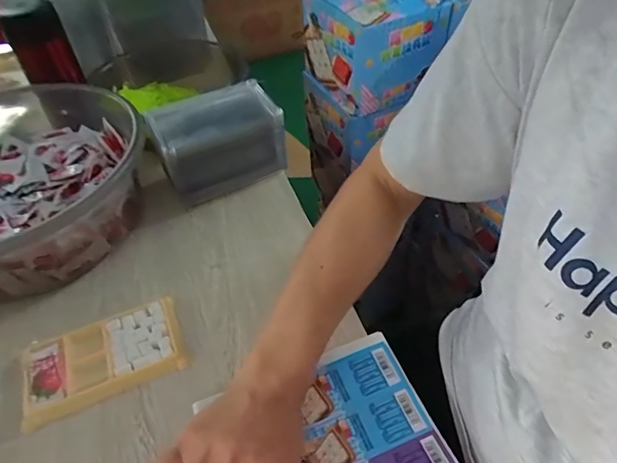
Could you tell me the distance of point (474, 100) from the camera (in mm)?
280

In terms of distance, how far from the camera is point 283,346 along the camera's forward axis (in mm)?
342

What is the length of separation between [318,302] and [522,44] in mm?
224

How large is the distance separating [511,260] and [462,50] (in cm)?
13.3

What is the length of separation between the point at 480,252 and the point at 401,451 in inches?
20.00

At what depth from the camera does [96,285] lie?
1.528ft

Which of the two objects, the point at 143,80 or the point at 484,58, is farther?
the point at 143,80

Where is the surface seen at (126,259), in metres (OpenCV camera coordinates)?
(-0.202, 0.031, 0.486)

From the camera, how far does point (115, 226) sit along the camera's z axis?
0.472 m

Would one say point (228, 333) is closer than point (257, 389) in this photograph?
No

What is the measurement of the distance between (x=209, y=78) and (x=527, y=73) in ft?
2.375

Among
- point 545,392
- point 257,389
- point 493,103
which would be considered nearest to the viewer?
point 545,392

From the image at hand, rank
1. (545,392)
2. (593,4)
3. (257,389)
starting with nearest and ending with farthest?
(593,4) < (545,392) < (257,389)

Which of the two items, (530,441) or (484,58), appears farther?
(530,441)

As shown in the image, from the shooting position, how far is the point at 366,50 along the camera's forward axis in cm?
59.0

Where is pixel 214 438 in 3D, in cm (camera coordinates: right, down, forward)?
(-5.9, 13.0, 27.5)

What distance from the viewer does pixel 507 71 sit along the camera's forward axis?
0.247m

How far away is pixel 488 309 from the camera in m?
0.324

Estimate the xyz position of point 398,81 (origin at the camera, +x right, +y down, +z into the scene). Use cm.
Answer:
(13.3, -22.0, 64.3)

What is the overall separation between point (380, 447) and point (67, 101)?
0.546 meters

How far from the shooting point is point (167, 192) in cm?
57.7

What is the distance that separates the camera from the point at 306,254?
36.8 centimetres

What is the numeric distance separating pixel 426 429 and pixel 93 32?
0.823m
